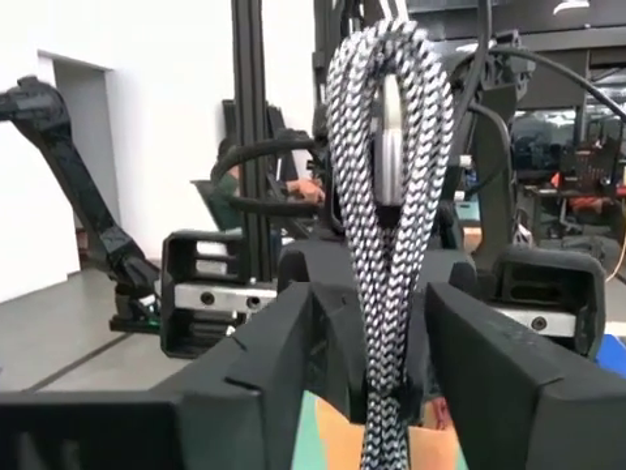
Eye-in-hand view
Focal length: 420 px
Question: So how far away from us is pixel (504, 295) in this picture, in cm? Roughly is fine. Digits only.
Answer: 17

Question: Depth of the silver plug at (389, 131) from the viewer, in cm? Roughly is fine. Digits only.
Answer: 10

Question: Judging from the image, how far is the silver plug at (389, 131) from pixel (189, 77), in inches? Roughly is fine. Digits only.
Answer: 165

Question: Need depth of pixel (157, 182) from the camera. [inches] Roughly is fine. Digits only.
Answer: 162

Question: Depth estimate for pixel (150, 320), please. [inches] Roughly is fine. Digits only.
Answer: 29

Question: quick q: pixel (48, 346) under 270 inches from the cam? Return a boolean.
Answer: True

